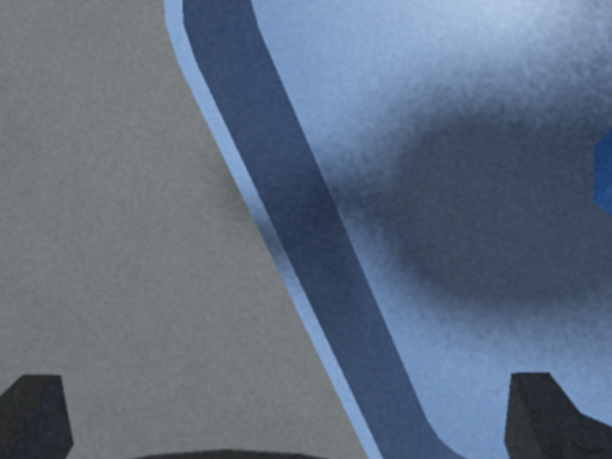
### Give me the range from the camera to the tray near (470, 151). A rough figure will do. Answer in a sentence.
The estimated depth of the tray near (470, 151) from the camera is 0.20 metres.

### What's the distance from my viewpoint to the point at (359, 64)? A rough figure will do. Answer in a sentence.
From where the picture was taken, the point at (359, 64) is about 0.20 metres away.

### quick q: the point at (469, 413) under 0.34 metres from the cam?
yes

### I'm trying to figure out if the point at (209, 285) or the point at (133, 407) is closer to the camera. Which? Answer in a sentence.
Measured from the camera, the closer of the point at (209, 285) and the point at (133, 407) is the point at (209, 285).

### distance camera the point at (527, 222)
A rough figure will do. Answer in a sentence.
Measured from the camera, the point at (527, 222) is 0.20 metres away.

### What's the camera depth reading for the point at (452, 70)? A rough figure will do. Answer in a sentence.
The point at (452, 70) has a depth from the camera of 0.19 metres.

### Looking at this photo, what's the depth of the point at (453, 61)? A rough figure will do. Answer in a sentence.
From where the picture was taken, the point at (453, 61) is about 0.19 metres away.

### What's the 3D distance the tray near (470, 151) to the point at (133, 407)? A rough figure will do. Answer in a sentence.
From the tray near (470, 151) to the point at (133, 407) it is 0.20 metres.

